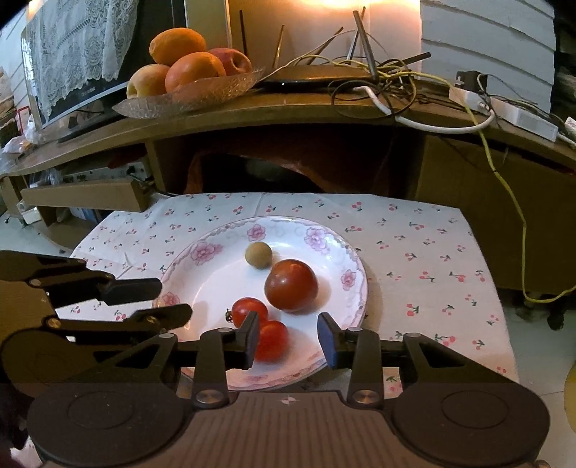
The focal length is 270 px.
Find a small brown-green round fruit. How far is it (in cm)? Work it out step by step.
Pixel: (258, 255)
Opposite edges: (244, 255), (272, 255)
Size in pixels = 272 - 244 = 28 px
Physical size ≈ 2.7 cm
Distance = focal length · physical size / size in pixels = 270 · 2.7 / 28 = 26.0 cm
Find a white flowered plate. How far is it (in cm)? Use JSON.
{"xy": [202, 284], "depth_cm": 25.2}
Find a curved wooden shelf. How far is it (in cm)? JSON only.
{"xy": [288, 115], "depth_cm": 29.1}
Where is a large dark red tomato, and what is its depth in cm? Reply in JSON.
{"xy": [291, 285], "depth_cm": 20.4}
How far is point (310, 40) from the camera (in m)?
0.51
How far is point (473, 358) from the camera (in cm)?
16.9
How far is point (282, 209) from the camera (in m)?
0.35
